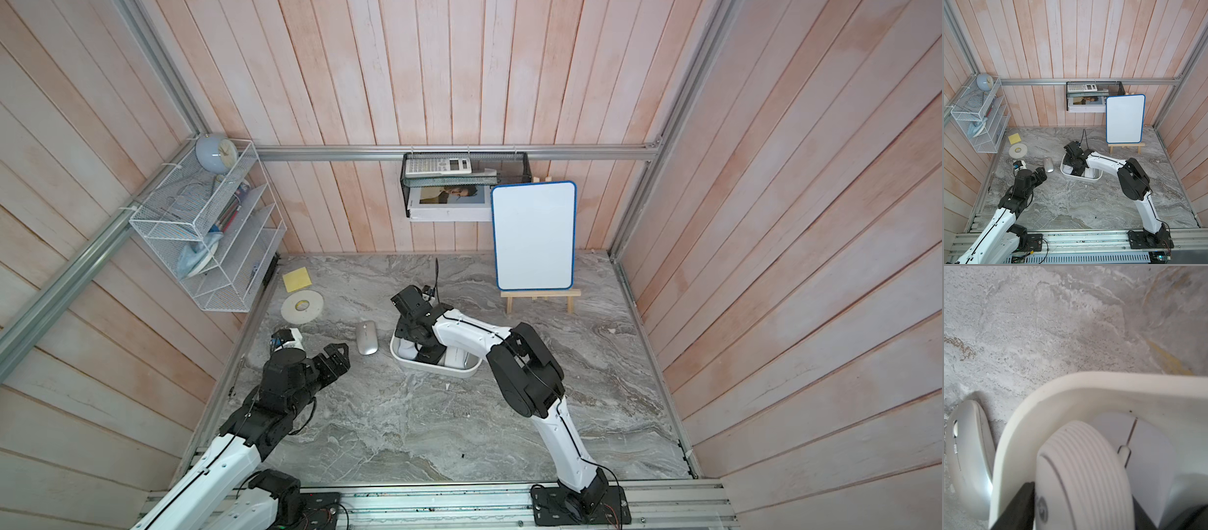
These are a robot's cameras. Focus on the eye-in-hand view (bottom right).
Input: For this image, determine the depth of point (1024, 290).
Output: About 0.159 meters.
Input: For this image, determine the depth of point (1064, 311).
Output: About 0.142 meters.
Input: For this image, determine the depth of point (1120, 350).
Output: About 0.124 meters.
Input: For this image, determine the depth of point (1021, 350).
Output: About 0.163 meters.
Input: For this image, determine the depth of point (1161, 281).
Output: About 0.111 meters.
